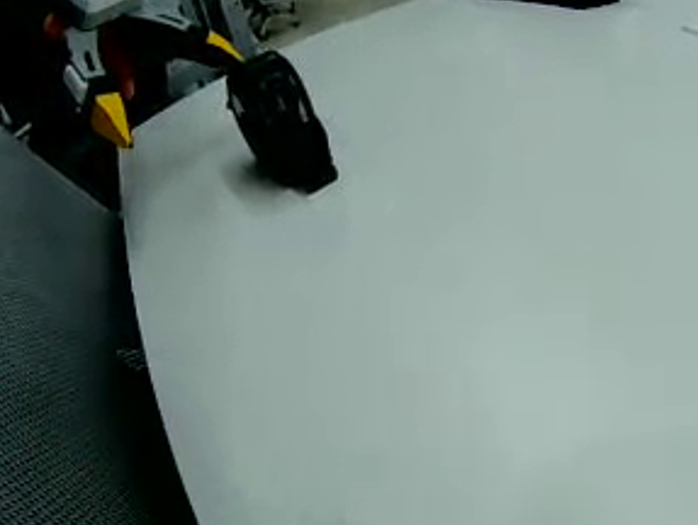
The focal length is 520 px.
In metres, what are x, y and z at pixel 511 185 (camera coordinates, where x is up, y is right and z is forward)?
(0.044, 0.090, 0.278)

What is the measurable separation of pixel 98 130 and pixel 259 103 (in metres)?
0.133

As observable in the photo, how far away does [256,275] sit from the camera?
29.2 cm

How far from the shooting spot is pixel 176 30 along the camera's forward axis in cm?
42.1

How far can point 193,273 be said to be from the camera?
32.0 cm

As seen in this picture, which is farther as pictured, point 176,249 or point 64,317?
point 176,249

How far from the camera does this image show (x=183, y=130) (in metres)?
0.556

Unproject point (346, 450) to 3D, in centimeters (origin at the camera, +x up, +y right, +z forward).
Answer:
(-7.2, -0.4, 19.0)

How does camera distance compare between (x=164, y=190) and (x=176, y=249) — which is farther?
(x=164, y=190)

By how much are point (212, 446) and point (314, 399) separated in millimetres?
52

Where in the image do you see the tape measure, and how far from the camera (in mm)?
(285,125), 338 mm

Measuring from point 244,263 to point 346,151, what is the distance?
11.8 centimetres

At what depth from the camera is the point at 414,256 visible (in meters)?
0.260

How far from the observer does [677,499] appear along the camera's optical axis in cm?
12.9

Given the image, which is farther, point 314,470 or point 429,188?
point 429,188

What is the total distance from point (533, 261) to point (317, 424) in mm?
123

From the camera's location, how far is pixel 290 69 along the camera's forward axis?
0.336 m

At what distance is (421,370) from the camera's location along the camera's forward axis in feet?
0.676
